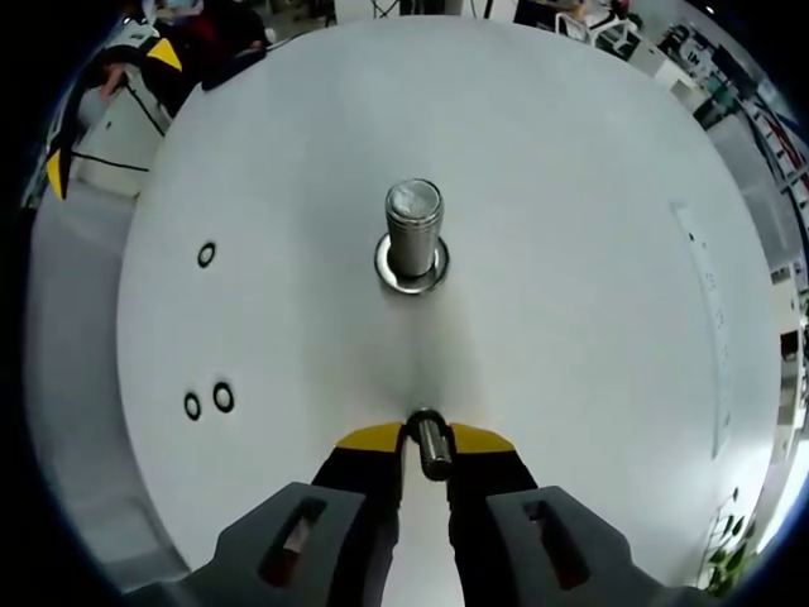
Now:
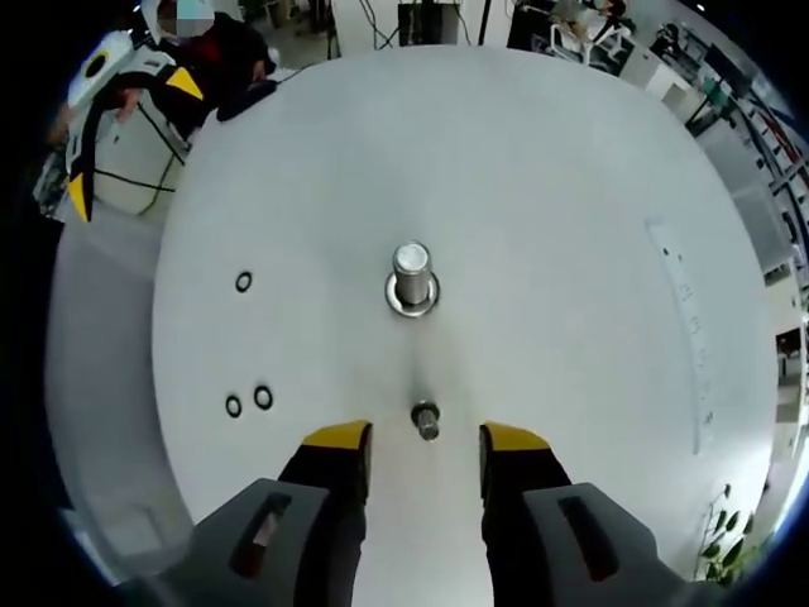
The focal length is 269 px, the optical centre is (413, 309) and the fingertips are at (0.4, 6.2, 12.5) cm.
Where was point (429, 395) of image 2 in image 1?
[431, 395]
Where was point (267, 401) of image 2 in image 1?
[228, 402]
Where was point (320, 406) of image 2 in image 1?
[290, 411]
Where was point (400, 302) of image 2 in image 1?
[395, 275]
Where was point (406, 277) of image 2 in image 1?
[408, 235]
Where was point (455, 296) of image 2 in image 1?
[465, 271]
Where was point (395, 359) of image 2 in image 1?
[386, 350]
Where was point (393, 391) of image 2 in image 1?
[384, 391]
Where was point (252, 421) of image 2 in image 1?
[212, 426]
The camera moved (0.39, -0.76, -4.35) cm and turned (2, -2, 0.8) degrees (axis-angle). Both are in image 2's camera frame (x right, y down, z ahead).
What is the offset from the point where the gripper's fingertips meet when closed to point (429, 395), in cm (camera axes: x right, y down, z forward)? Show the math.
In image 1: (431, 395)
Lens distortion: small
Without the rotation = (431, 395) rotated by (-2, 2, -0.8) degrees = (442, 405)
Shift in x = 442 − 429 = 13 px
Pixels from centre = 442 − 413 = 29 px
Depth = (focal length × move right − pixels from centre × move ahead) ÷ shift = (269 × 0.39 − 29 × (-4.35)) ÷ 13 = (104.91 − (-126.15)) ÷ 13 = 231.06 ÷ 13 = 17.8 cm
Right of the camera ≈ 1.1 cm
Down from the camera ≈ 5.9 cm
Offset = (right, down, depth) − fingertips = (1.1, 5.9, 17.8) − (0.4, 6.2, 12.5) = (0.7, -0.3, 5.3) cm
Would the fingertips close on that exact spot? no
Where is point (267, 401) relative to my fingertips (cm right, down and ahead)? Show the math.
In image 1: (228, 402)
Lens distortion: too large to triangulate
Estimated depth ≈ 17.3 cm
Right of the camera ≈ -11.0 cm
Down from the camera ≈ 6.9 cm
Offset = (right, down, depth) − fingertips = (-11.0, 6.9, 17.3) − (0.4, 6.2, 12.5) = (-11.4, 0.7, 4.8) cm
Would the fingertips close on that exact spot? no
